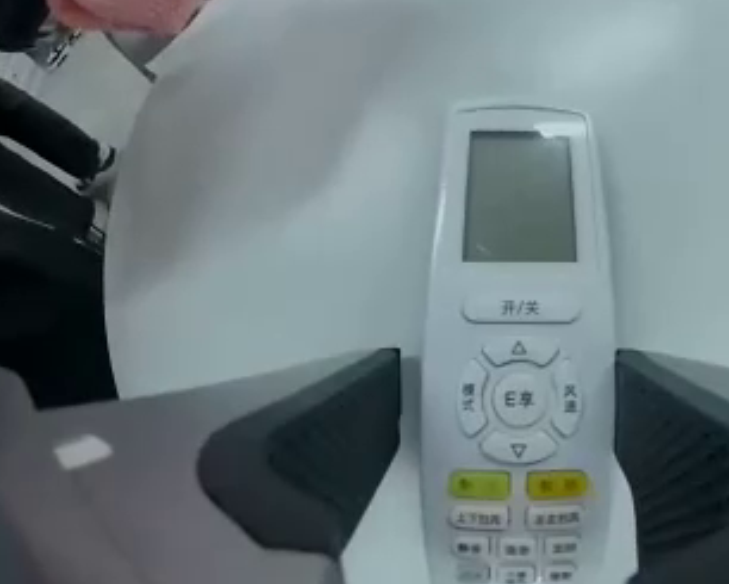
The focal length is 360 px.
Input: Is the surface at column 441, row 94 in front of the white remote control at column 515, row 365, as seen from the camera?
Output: no
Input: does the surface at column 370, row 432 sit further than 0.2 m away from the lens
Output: no
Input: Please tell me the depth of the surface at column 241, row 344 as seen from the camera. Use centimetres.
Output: about 15.1 cm
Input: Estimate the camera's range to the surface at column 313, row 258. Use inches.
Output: about 5.6 in
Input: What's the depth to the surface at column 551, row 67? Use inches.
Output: about 4.4 in
